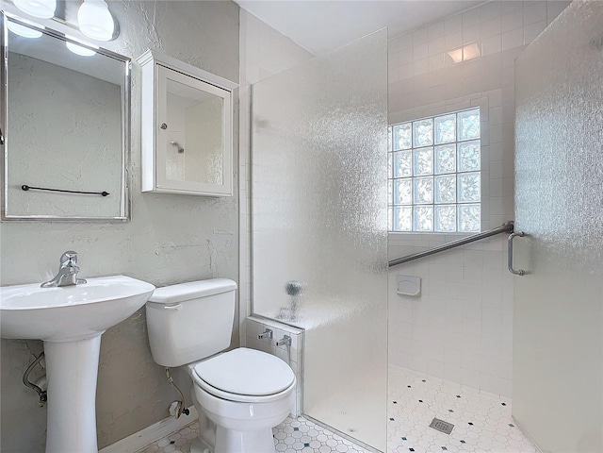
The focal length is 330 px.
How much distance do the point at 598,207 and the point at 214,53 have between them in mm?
1914

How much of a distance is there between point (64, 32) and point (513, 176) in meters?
2.29

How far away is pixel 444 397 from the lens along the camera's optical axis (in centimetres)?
200

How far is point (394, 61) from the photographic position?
94.8 inches

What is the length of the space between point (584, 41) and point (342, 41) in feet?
5.10

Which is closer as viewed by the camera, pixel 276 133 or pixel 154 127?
pixel 154 127

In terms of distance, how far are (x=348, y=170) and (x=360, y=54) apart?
0.51 metres

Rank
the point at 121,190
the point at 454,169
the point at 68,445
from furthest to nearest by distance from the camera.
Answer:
the point at 454,169
the point at 121,190
the point at 68,445

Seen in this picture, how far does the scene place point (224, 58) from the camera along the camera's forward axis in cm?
194

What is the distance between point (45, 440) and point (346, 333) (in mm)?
1288

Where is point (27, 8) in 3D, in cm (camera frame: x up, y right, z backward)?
(82, -103, -126)

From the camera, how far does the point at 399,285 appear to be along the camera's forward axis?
2.38 m

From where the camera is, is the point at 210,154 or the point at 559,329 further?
the point at 210,154

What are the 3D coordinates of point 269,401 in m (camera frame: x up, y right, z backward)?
(-0.65, -0.12, -1.24)

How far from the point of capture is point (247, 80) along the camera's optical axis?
2057 millimetres

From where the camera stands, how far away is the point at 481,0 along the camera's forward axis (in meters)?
1.97

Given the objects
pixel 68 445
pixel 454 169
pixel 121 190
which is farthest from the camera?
pixel 454 169

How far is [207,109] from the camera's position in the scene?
1.76 meters

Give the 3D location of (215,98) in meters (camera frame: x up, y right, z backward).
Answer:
(0.68, -0.46, -1.77)

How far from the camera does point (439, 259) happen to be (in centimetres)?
221

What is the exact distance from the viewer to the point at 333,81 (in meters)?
1.60

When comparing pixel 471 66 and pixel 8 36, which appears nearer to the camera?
pixel 8 36

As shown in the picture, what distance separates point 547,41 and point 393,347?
1999 millimetres
